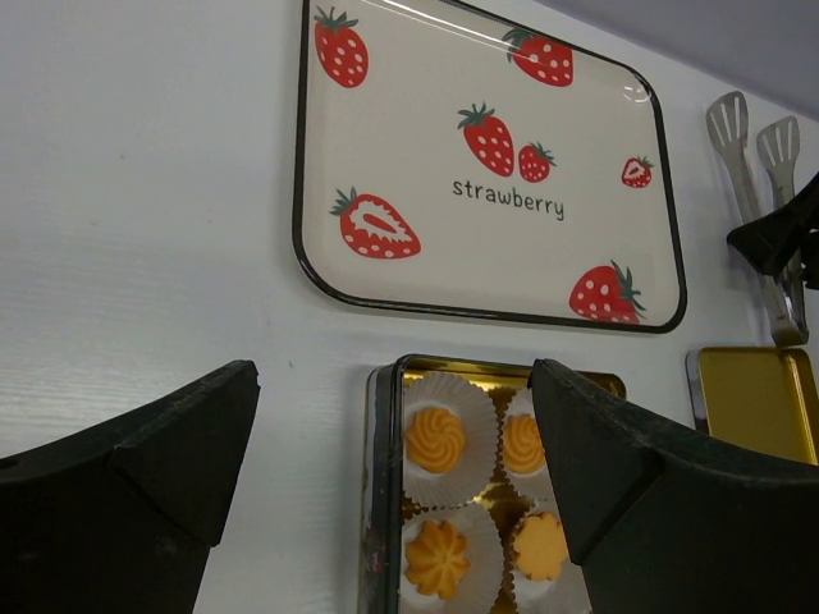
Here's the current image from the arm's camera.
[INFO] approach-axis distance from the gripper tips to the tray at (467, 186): 9 inches
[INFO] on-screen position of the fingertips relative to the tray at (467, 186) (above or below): below
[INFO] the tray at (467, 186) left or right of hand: right
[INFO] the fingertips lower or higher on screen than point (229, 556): higher
